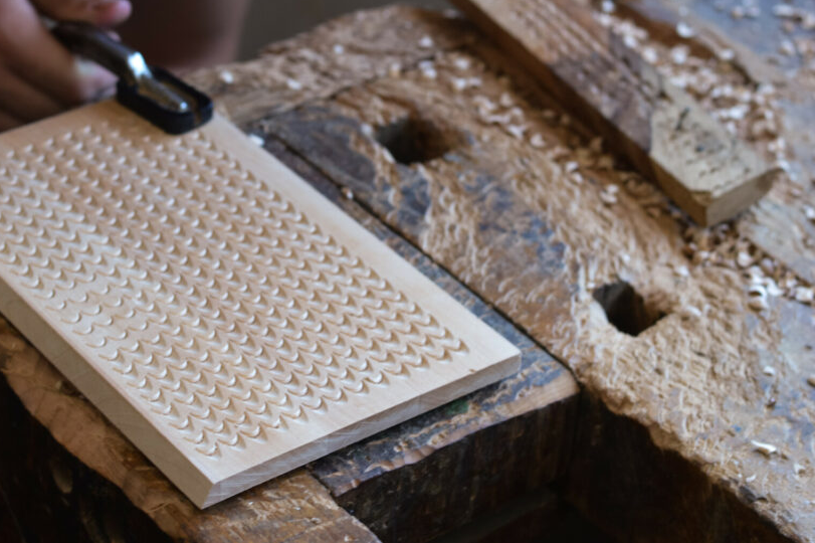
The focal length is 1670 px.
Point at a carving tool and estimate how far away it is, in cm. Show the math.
Position in the image: (139, 79)
Opposite edges: (58, 22), (203, 123)
Size in the image = sqrt((203 - 58)^2 + (123 - 22)^2) = 177 px
Actual size: about 8.5 cm
Distance = focal length * actual size / size in the image = 1670 * 8.5 / 177 = 80.2 cm
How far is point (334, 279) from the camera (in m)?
0.715
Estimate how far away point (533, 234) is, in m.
0.786
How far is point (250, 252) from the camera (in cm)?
72.3
